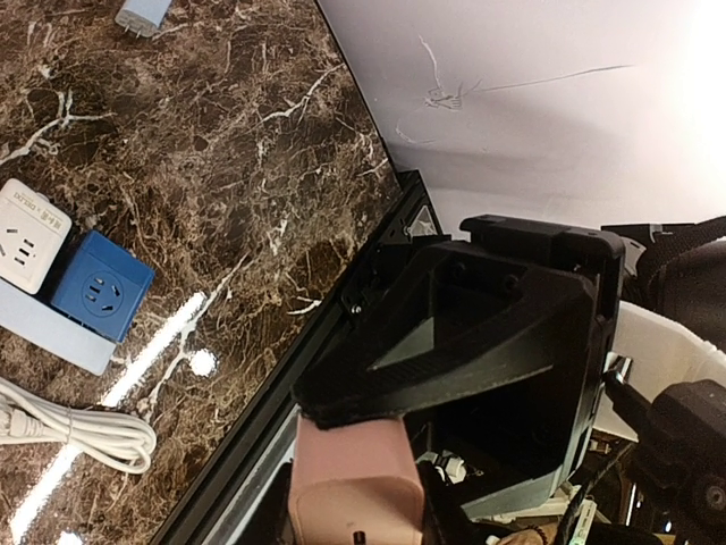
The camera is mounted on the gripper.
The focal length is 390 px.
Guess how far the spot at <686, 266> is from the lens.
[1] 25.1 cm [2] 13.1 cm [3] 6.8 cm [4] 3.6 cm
2
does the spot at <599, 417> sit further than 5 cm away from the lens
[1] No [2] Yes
2
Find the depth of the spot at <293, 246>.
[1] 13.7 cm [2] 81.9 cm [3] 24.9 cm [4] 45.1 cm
4
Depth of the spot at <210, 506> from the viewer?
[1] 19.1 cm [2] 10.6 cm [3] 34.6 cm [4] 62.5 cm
3
